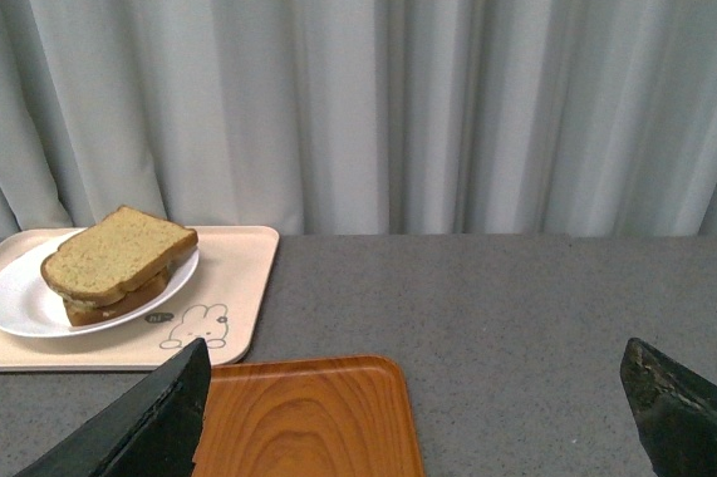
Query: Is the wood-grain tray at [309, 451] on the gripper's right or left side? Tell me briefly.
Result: Confirmed: left.
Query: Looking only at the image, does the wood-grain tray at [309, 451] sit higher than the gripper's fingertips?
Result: No.
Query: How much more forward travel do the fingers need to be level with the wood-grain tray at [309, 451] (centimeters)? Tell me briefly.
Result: 18.8 cm.
